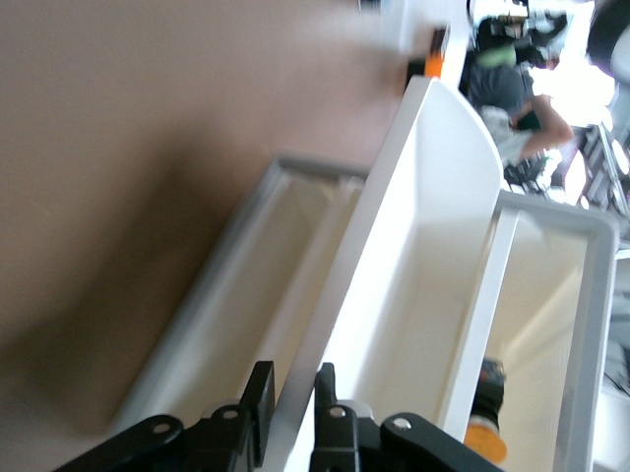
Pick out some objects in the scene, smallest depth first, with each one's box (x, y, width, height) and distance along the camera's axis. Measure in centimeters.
- orange and black object: [465, 359, 42, 105]; 27.4 cm
- orange and black object: [407, 26, 43, 59]; 71.9 cm

